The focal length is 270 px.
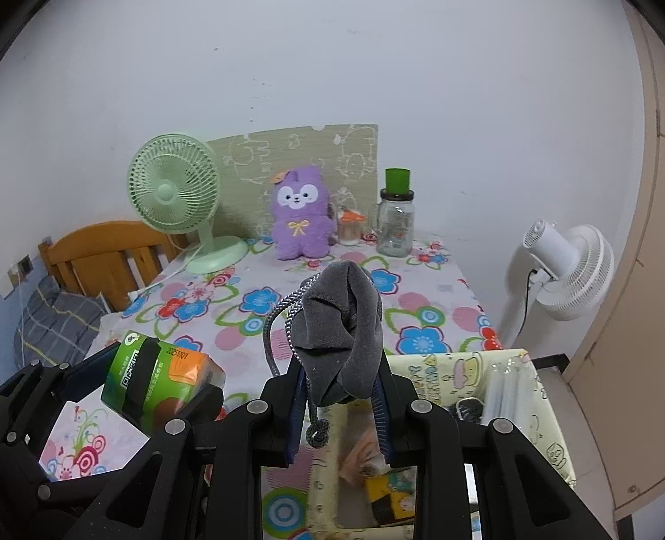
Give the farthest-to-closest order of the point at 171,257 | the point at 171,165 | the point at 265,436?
the point at 171,257 → the point at 171,165 → the point at 265,436

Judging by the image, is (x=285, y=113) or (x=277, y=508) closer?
(x=277, y=508)

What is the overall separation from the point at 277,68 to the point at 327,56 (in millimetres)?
124

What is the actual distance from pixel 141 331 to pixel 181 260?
280 millimetres

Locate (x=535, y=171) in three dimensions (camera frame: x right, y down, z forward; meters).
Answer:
(0.582, -0.297, 0.583)

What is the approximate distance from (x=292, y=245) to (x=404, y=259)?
24.7 cm

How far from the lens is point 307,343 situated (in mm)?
90

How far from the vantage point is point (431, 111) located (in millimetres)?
551

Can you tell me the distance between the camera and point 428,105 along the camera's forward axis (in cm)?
54.4

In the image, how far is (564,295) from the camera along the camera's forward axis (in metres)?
0.502

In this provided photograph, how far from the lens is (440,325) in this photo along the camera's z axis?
395 mm

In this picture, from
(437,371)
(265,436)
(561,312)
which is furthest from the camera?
(561,312)

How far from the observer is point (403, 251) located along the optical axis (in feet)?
1.907

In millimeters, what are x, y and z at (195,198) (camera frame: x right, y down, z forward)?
(-267, -143, 471)

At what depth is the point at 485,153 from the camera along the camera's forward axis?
586 millimetres

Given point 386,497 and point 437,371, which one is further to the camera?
point 437,371

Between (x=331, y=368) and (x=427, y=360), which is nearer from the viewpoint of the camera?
(x=331, y=368)

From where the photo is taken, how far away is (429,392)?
9.28 inches

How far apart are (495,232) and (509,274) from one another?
173mm

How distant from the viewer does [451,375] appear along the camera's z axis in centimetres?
22.4

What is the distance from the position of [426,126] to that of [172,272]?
2.385 ft

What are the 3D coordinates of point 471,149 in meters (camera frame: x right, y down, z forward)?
(0.354, -0.318, 0.587)

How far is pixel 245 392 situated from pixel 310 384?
0.875 feet
